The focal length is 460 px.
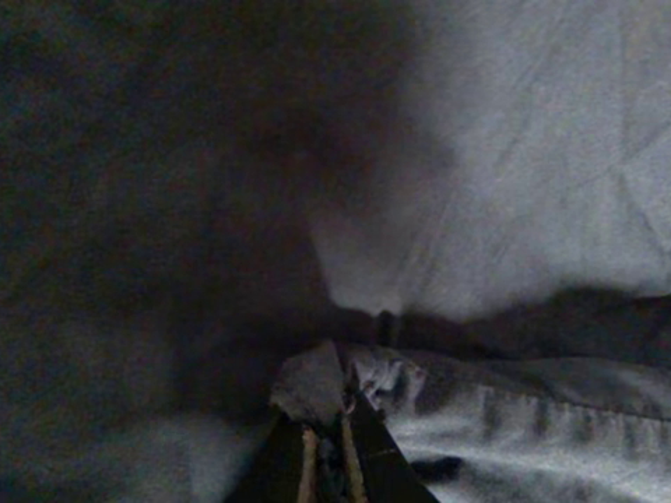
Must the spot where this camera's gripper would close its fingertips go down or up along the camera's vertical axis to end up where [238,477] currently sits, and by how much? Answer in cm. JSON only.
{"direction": "down", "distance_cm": 2.0}

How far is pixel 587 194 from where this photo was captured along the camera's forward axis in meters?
0.147

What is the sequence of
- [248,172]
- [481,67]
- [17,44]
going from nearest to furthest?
[17,44] < [248,172] < [481,67]

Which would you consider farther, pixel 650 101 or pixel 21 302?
pixel 650 101

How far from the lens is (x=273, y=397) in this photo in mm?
99

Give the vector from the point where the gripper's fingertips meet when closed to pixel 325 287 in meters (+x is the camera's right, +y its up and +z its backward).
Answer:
(0.000, 0.026, -0.011)

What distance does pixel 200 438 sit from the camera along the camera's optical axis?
0.101 metres

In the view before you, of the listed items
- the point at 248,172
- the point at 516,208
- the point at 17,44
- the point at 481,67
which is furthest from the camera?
the point at 516,208

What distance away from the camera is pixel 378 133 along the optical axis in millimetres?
104

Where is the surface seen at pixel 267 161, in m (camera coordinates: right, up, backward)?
(-0.014, 0.019, -0.093)

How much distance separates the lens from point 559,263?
148 mm

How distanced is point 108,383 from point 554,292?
0.133m

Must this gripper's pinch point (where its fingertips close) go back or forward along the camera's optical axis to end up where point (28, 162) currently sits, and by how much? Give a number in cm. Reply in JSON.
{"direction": "back", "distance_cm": 2.0}

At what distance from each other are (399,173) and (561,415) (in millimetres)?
106

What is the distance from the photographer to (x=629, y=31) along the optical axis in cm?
13.7

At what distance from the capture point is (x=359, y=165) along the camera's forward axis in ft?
0.339

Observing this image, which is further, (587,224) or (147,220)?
(587,224)

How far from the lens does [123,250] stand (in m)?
0.085

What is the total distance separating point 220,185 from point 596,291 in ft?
0.447

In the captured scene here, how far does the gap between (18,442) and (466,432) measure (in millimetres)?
112

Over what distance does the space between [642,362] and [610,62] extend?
0.386 ft

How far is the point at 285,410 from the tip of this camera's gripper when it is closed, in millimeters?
16

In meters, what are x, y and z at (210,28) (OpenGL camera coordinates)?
(-0.023, 0.041, -0.083)

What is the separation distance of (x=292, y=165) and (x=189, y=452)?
0.067m

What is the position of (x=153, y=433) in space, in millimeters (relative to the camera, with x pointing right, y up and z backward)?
(-39, -39, -96)

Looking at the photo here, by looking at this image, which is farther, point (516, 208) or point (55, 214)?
point (516, 208)

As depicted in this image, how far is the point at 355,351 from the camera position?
11.4cm
